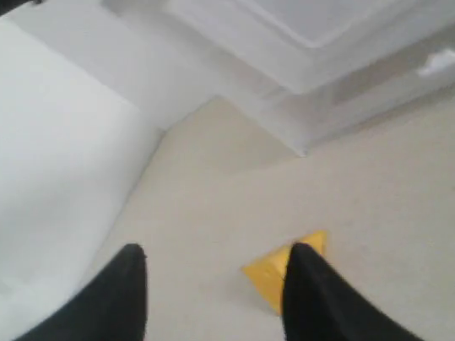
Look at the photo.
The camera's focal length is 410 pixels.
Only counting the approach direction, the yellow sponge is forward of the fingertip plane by 152 millimeters.
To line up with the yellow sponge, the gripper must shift right.
